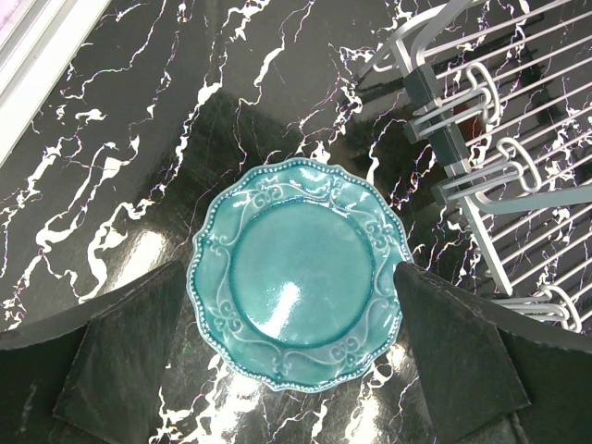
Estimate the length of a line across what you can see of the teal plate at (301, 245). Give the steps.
True size ~ 20.2 cm
Edge pixels: (278, 390), (317, 163)
Size in the image = sqrt((317 - 278)**2 + (390 - 163)**2) = 230 px
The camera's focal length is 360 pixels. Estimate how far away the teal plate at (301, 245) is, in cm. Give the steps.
Distance from the camera = focal length * true size / size in the image = 360 * 20.2 / 230 = 31.6 cm
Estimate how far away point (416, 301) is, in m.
0.126
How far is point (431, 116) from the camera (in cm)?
28.8
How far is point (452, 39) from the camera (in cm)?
40.4
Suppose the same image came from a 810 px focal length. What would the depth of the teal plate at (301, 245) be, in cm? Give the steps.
Distance from the camera = focal length * true size / size in the image = 810 * 20.2 / 230 = 71.1 cm
